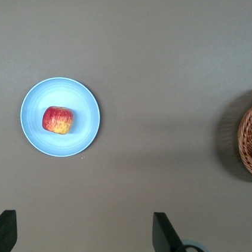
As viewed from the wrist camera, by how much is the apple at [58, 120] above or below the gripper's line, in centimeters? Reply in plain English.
Just 7.0 centimeters up.
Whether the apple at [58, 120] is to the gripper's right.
no
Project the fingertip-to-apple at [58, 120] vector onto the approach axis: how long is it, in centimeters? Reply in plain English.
37.2 centimeters from the fingertips.
